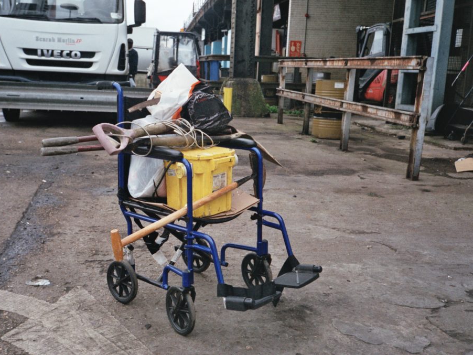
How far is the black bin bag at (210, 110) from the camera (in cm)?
317.8
